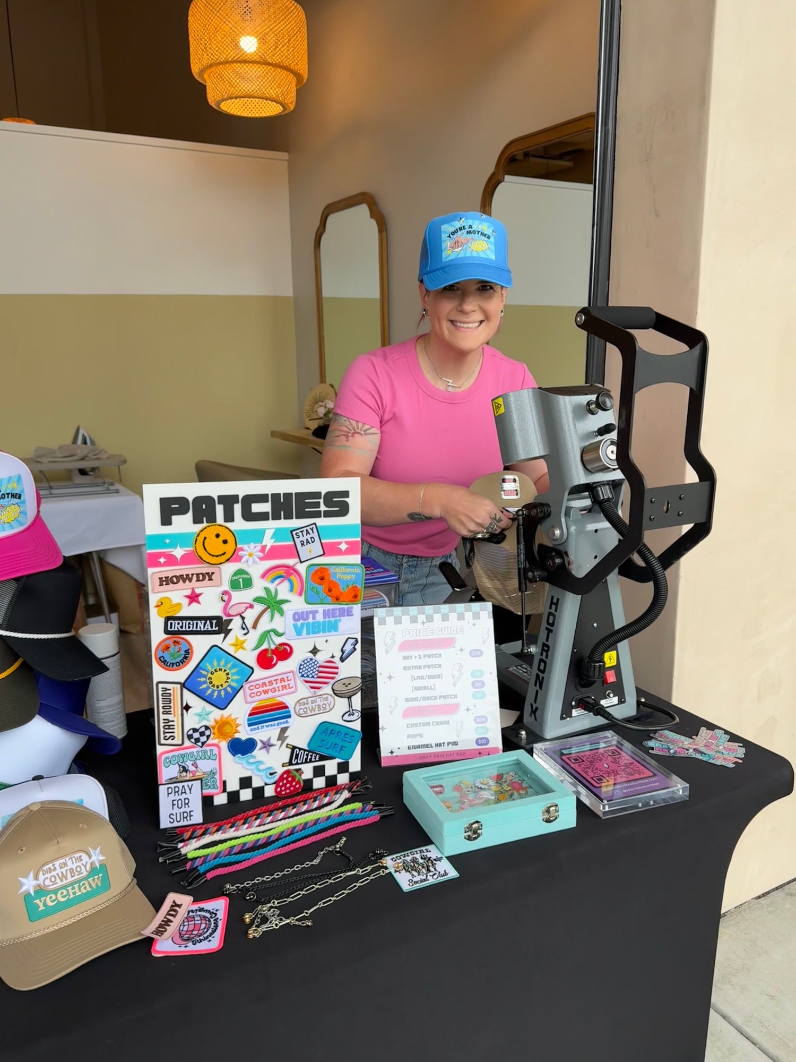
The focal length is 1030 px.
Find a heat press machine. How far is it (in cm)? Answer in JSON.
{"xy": [597, 527], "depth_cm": 165.6}
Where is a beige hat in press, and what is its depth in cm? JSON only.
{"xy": [504, 551], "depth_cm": 177.2}
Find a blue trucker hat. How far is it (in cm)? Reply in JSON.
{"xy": [464, 250], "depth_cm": 187.1}
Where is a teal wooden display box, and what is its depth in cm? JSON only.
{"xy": [486, 801], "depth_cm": 147.9}
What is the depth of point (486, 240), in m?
1.877
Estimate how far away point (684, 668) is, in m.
2.091
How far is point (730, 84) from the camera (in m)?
1.866
